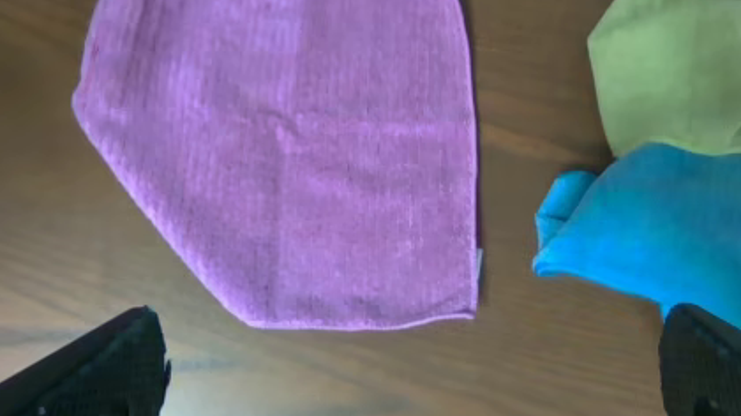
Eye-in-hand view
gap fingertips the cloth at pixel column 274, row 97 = 35.0 cm
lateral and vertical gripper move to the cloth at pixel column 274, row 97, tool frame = 9.8 cm to the left and 7.6 cm down
